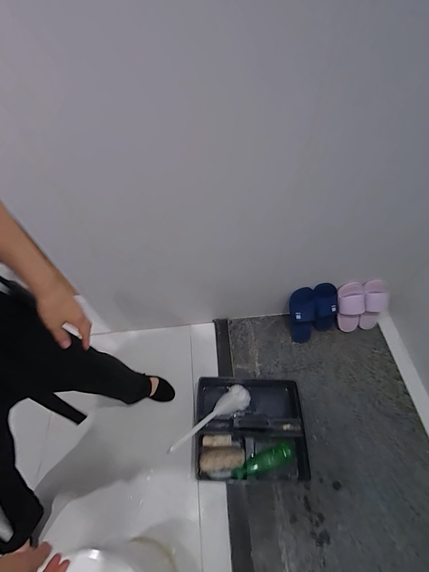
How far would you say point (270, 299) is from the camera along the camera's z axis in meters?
1.176

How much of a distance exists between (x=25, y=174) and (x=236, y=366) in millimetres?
946

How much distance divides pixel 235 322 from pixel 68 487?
0.885 meters

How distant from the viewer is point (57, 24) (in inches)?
14.91

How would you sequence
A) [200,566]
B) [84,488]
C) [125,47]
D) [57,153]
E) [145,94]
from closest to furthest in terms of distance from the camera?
1. [125,47]
2. [145,94]
3. [57,153]
4. [200,566]
5. [84,488]

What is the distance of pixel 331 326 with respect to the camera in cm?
119.0

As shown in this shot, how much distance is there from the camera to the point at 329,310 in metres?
1.110

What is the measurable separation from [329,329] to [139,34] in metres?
1.171

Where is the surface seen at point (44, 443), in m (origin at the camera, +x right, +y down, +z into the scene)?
(-0.659, 0.611, 1.041)

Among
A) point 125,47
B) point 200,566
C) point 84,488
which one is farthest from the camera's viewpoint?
point 84,488

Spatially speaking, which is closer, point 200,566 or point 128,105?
point 128,105

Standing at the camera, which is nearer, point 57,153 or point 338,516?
point 57,153

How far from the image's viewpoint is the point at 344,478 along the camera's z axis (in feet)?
3.053

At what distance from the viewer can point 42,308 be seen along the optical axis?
465 mm

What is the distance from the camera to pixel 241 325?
125.2 centimetres

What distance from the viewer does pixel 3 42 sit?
1.407ft

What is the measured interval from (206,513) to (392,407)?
827mm

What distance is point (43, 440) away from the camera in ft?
3.418

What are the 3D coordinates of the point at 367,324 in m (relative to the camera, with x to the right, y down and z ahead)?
(0.681, 0.170, 1.195)

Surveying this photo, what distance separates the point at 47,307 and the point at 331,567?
108.4 cm

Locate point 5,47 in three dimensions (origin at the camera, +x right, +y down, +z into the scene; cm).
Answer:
(-33.7, -38.6, 43.3)

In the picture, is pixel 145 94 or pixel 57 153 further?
pixel 57 153

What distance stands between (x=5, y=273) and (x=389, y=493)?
127.8cm
